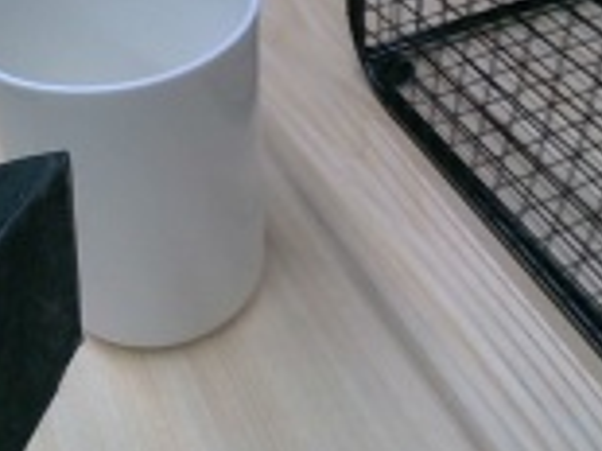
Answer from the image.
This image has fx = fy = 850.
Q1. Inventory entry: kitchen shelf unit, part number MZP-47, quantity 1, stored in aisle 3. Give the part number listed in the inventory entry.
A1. MZP-47

Q2. The cup located at column 114, row 134 vs the point at column 343, row 103: is the first one nearer the camera? Return a boolean.
A2. True

Q3. How big is the depth gap between the point at column 409, row 44 and the point at column 246, row 227? (in cm)
A3. 11.5

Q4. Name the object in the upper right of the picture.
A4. A black wire mesh basket

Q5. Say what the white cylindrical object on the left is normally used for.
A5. Holding drinks

Q6. Is the camera closer to the point at column 192, row 347 than to the point at column 433, row 110? Return a boolean.
A6. True

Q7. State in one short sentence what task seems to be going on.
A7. The gripper seems to be reaching for or handling something on the table.

